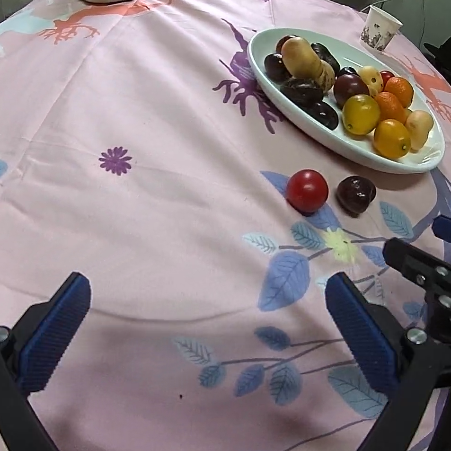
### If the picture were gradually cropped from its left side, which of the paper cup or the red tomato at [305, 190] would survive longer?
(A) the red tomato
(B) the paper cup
(B) the paper cup

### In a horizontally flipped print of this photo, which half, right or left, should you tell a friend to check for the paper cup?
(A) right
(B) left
(B) left

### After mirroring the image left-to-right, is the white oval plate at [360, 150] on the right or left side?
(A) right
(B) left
(B) left

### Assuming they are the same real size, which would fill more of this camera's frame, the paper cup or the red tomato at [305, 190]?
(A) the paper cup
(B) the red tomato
(B) the red tomato

